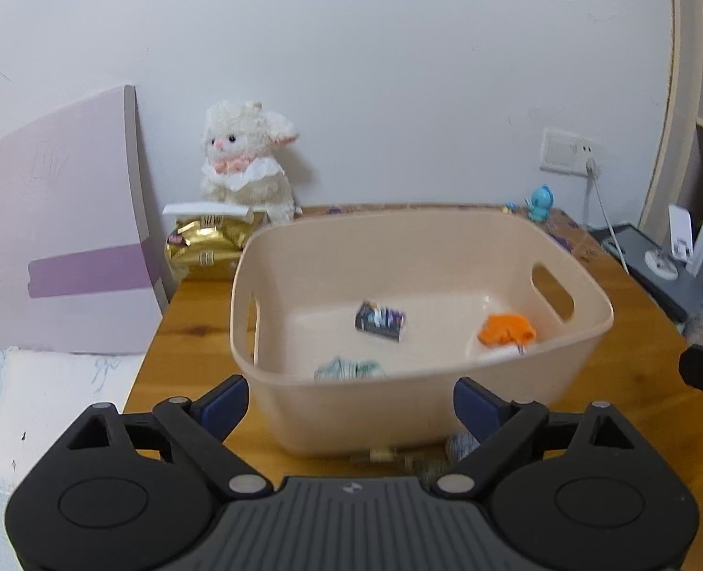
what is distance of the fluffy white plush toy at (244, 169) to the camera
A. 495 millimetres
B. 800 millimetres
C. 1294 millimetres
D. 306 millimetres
A

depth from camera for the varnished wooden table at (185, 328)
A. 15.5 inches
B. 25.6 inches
A

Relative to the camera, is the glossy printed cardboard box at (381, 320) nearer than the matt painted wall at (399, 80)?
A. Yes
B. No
A

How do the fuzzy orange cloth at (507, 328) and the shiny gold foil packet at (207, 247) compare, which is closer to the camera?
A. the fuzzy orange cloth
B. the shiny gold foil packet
A

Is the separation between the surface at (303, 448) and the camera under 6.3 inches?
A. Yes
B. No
B

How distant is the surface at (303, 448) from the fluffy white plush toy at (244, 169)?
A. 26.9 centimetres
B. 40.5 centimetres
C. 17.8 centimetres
B

